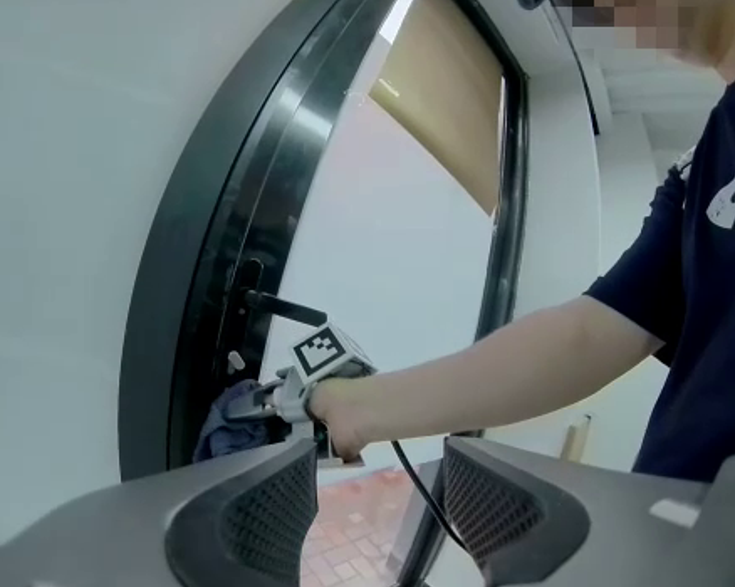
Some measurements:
How far apart, point to point, are the point at (339, 138) and the cloth at (220, 435) in millimetres? Reply in plain English.
Answer:
About 532 mm, straight-line.
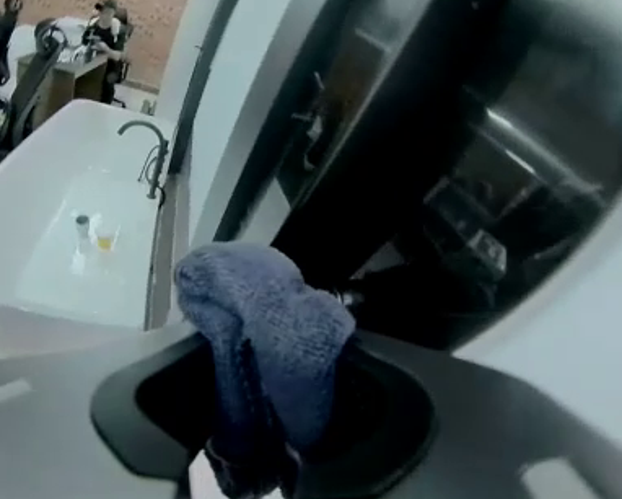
How far apart, point to point, are the point at (350, 4) and the point at (256, 173) in millimetres? Reply in plain English.
Answer:
About 107 mm, straight-line.
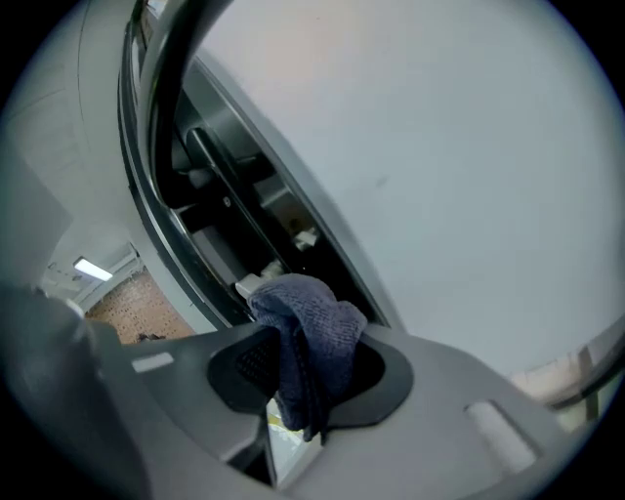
How far apart, point to point, are the point at (221, 249) and the dark blue cloth at (312, 323) in millimetres? Reply in plain English.
Answer:
About 88 mm, straight-line.
